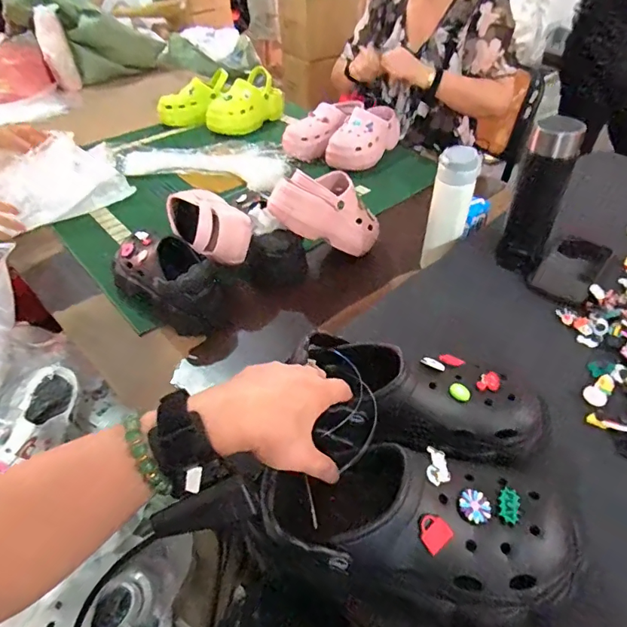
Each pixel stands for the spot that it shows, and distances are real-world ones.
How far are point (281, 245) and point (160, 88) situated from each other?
1272mm

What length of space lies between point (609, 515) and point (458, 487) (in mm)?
221

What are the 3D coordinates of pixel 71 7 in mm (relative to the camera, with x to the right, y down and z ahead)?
(-830, -1047, 1581)

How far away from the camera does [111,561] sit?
755 mm

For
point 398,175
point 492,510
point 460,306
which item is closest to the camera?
point 492,510

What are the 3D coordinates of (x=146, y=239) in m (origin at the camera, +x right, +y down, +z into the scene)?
(-0.293, -0.130, 0.811)

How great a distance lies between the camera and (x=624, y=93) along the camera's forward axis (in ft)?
4.944

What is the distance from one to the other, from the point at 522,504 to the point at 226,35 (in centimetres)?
215.8

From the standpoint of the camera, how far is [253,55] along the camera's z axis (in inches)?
79.93

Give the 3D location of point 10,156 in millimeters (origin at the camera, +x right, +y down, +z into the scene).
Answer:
(-718, -372, 1093)

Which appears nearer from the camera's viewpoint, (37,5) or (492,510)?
(492,510)

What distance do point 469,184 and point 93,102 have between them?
1.406 m

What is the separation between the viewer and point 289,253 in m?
0.836

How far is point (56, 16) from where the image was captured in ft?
5.113

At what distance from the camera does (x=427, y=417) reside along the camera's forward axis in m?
0.419

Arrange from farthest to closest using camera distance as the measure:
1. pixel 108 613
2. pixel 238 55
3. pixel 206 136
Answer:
pixel 238 55, pixel 206 136, pixel 108 613

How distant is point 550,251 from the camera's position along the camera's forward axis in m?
0.704

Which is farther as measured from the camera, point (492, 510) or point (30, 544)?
point (492, 510)

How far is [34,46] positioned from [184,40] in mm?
609

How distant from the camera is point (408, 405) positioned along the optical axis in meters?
0.416

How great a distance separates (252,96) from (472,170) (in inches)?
33.12

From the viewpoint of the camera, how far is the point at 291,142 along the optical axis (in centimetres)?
115.8

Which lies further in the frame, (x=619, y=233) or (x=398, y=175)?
(x=398, y=175)
